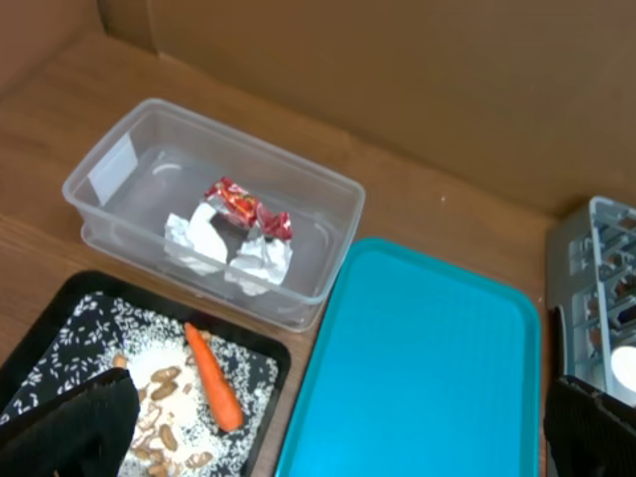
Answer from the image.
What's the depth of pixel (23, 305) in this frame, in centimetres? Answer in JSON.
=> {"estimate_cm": 50.6}
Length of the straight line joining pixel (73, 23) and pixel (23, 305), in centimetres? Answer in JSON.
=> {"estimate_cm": 48.0}
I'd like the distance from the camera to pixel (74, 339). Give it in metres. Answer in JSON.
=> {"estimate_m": 0.494}
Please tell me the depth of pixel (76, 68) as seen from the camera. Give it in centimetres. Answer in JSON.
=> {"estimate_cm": 70.4}
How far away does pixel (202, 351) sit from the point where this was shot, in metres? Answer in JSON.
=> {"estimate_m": 0.492}
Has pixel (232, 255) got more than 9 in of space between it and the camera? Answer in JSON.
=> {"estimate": true}
